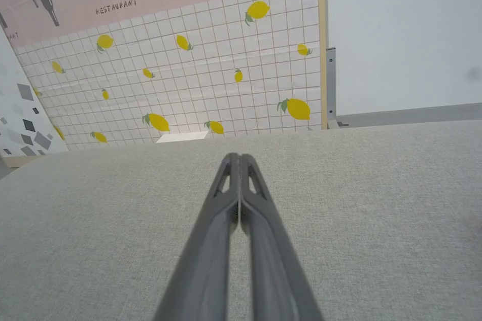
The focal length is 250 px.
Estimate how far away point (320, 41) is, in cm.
80.4
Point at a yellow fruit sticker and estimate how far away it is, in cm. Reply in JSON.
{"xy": [299, 108], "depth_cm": 92.3}
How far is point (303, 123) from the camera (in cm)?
94.2
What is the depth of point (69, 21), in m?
0.934
